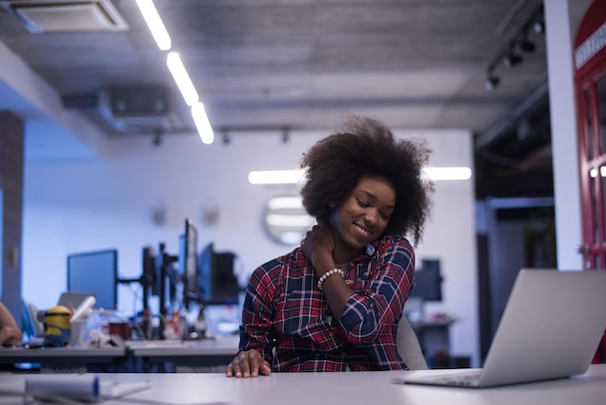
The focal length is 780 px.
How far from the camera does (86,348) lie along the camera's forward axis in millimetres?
3720

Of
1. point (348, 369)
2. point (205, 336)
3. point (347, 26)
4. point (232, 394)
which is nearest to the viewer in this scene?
point (232, 394)

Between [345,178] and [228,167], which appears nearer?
[345,178]

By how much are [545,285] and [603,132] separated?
3.30 meters

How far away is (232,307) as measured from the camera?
360 inches

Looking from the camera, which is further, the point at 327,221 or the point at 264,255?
the point at 264,255

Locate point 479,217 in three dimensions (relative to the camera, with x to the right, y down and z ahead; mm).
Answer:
(3002, 262, 13160)

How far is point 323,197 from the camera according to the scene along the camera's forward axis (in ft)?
7.87

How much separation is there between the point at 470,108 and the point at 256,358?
7.69m

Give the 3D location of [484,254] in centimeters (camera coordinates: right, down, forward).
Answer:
(308, 89, 1313)

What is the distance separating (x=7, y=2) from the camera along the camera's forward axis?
208 inches

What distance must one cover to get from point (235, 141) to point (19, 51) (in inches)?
139

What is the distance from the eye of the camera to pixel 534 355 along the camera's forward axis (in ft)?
4.69

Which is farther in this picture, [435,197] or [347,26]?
[435,197]

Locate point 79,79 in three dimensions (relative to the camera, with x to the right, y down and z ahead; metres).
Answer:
(-2.25, -1.24, 7.81)

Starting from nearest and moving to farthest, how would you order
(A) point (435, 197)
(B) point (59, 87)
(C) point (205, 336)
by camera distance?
(C) point (205, 336), (B) point (59, 87), (A) point (435, 197)

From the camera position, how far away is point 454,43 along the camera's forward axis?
6.89 meters

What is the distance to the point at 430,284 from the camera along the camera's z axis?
27.3 ft

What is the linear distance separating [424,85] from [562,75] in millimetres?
3318

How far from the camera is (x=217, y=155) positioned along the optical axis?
10031 millimetres

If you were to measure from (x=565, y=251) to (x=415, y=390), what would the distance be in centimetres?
373

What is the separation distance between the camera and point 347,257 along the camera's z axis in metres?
2.33

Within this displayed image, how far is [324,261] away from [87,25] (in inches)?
163
